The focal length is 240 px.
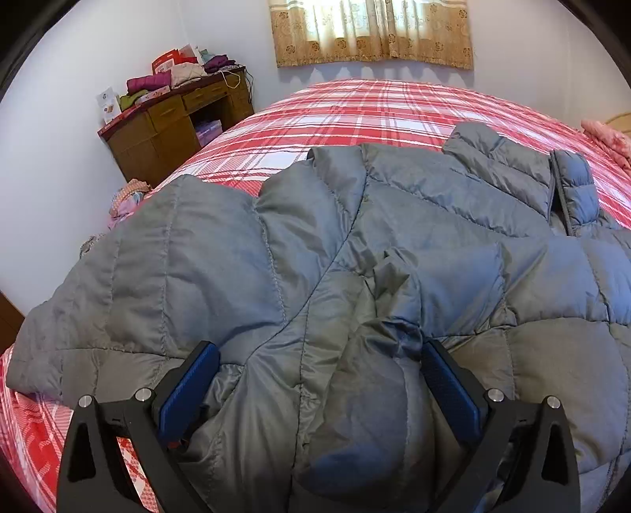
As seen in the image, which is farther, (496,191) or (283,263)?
(496,191)

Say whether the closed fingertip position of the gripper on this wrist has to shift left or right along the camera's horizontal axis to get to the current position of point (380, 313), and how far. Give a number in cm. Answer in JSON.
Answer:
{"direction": "right", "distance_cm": 2.5}

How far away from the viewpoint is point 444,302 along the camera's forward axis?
94 millimetres

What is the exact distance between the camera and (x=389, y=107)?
381 millimetres

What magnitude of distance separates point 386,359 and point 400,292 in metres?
0.027

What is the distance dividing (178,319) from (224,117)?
6.509ft

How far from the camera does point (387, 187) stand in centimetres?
14.1

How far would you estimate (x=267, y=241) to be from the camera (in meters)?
0.127

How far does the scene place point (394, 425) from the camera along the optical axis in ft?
0.215

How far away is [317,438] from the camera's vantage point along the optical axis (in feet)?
0.217

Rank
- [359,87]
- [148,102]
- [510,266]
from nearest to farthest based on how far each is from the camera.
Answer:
1. [510,266]
2. [359,87]
3. [148,102]

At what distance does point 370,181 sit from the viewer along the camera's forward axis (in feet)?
0.475

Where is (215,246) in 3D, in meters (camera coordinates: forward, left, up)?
(0.117, 0.053, 0.013)

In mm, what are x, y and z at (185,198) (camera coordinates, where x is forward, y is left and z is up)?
(142, 90, 50)

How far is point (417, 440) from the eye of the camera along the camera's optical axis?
2.46 inches

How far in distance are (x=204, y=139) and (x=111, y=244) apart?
163.2cm

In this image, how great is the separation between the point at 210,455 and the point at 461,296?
0.121m

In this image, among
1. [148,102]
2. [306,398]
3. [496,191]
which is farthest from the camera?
[148,102]

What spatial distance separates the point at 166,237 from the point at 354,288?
0.110 metres

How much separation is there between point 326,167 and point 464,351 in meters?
0.138

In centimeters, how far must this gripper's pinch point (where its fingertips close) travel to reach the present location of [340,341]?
4.4

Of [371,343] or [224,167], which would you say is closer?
[371,343]

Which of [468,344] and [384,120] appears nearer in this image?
[468,344]

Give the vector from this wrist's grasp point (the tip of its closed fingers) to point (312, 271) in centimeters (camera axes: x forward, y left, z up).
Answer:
(-2.0, 0.2, 3.5)

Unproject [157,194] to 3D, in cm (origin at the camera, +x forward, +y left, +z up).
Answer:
(15.5, 12.7, 6.1)

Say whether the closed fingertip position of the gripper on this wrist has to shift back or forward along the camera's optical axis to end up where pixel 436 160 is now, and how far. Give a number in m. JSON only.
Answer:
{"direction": "forward", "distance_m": 0.032}

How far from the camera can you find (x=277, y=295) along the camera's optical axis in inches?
4.08
